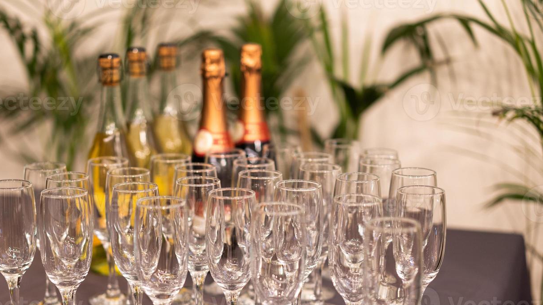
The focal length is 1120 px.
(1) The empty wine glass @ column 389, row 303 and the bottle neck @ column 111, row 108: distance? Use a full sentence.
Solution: The Euclidean distance from the empty wine glass @ column 389, row 303 to the bottle neck @ column 111, row 108 measures 0.61 m.
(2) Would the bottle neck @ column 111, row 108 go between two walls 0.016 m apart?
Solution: No.
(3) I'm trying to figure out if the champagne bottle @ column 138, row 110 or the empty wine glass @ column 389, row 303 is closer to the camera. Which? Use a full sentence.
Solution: Depth-wise, of the champagne bottle @ column 138, row 110 and the empty wine glass @ column 389, row 303, the nearer is the empty wine glass.
